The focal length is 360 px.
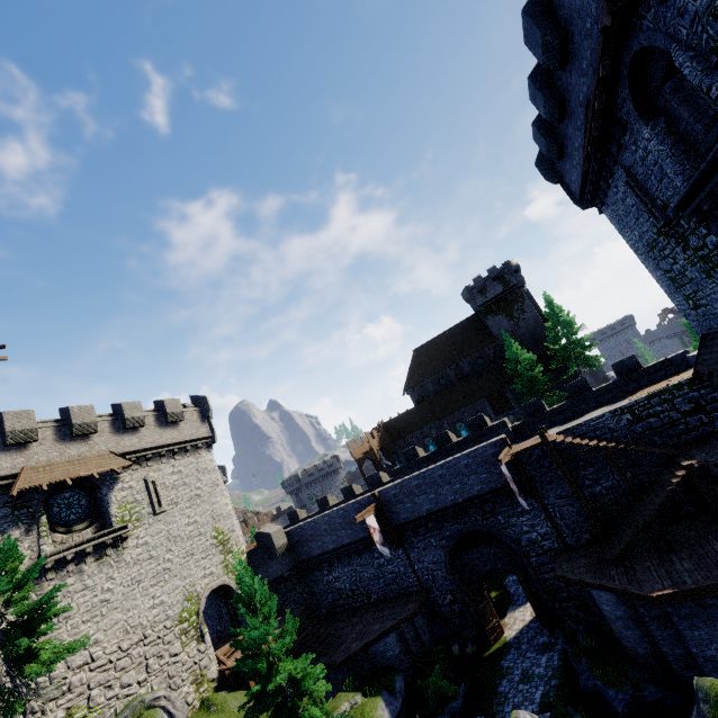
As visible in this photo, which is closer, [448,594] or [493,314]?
[448,594]

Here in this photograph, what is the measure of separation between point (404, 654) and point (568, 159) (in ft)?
91.4

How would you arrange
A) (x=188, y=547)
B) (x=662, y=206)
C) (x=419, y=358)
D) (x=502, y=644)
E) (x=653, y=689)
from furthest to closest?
1. (x=419, y=358)
2. (x=188, y=547)
3. (x=502, y=644)
4. (x=653, y=689)
5. (x=662, y=206)

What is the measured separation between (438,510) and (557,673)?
9.28 meters

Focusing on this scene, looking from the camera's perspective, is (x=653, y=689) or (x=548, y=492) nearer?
(x=653, y=689)

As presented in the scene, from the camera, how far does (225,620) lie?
1005 inches

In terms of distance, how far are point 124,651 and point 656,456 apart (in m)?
29.4

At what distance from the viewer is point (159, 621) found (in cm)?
2077

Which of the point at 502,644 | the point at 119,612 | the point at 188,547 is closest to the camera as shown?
the point at 119,612

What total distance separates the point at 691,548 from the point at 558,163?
18.8m

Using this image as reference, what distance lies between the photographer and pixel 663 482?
54.7 feet

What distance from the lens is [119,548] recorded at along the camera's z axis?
21042mm

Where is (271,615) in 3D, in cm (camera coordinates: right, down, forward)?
(-414, 1223, 1719)

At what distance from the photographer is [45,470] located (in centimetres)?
1956

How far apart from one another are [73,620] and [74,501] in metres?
6.18

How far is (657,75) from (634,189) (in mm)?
4634

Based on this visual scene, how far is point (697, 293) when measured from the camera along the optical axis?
45.7 feet

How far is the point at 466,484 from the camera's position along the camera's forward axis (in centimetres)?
2289

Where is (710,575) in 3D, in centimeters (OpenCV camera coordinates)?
(1328, 818, 1356)

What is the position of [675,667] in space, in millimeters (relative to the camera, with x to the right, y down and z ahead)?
(12636, 12313, 14321)

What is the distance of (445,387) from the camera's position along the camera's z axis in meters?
52.1

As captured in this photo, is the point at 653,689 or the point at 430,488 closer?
the point at 653,689

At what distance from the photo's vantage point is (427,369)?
5374 cm
